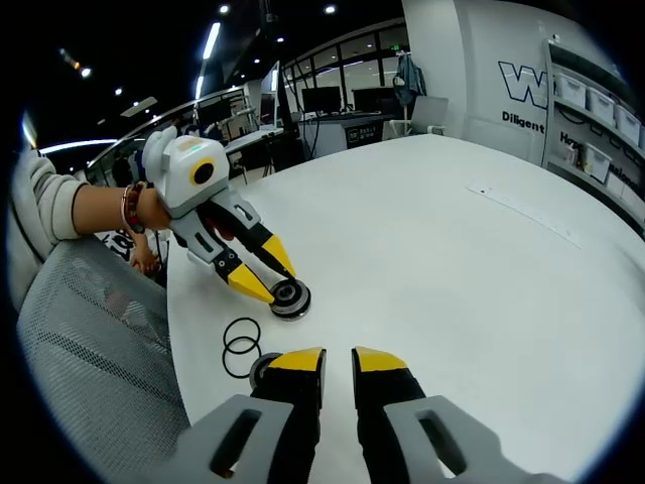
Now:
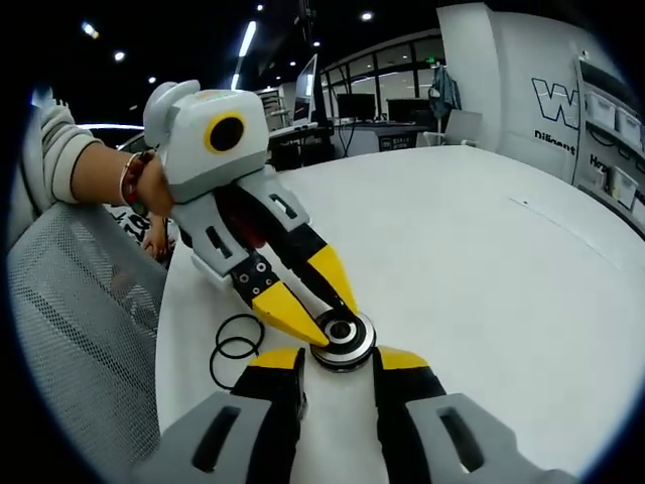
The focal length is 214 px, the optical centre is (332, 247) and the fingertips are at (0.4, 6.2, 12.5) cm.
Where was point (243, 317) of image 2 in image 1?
[242, 319]
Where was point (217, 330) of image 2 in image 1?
[223, 332]
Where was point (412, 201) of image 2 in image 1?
[373, 200]
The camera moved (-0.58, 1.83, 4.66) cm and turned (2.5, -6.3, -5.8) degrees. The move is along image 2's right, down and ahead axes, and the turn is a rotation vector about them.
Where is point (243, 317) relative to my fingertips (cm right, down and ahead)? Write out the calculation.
In image 1: (242, 319)
Lens distortion: too large to triangulate
Depth by eye ≈ 16.8 cm
Right of the camera ≈ -7.7 cm
Down from the camera ≈ 6.1 cm
Offset = (right, down, depth) − fingertips = (-7.7, 6.1, 16.8) − (0.4, 6.2, 12.5) = (-8.1, -0.1, 4.3) cm
If I closed now, would that point be between the fingertips? no
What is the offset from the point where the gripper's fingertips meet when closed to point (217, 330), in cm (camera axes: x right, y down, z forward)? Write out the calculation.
In image 1: (223, 332)
Lens distortion: too large to triangulate
Depth by eye ≈ 15.6 cm
Right of the camera ≈ -10.0 cm
Down from the camera ≈ 7.2 cm
Offset = (right, down, depth) − fingertips = (-10.0, 7.2, 15.6) − (0.4, 6.2, 12.5) = (-10.4, 1.0, 3.1) cm
If I closed now, would that point be between the fingertips? no
